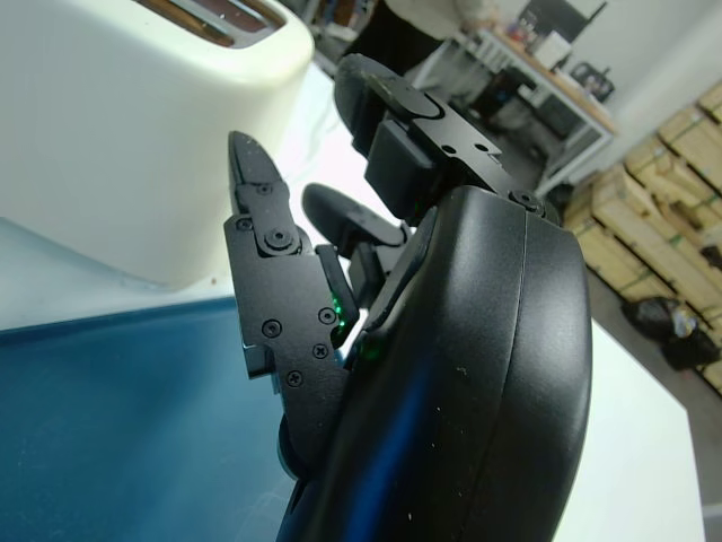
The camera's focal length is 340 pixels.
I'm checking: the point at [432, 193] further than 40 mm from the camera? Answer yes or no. yes
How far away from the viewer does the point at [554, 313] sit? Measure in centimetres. 6.5 cm
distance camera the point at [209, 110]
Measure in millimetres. 141 mm
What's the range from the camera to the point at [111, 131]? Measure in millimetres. 148 mm
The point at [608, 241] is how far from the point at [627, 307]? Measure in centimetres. 67.4 cm
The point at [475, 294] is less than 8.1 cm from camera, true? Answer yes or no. yes
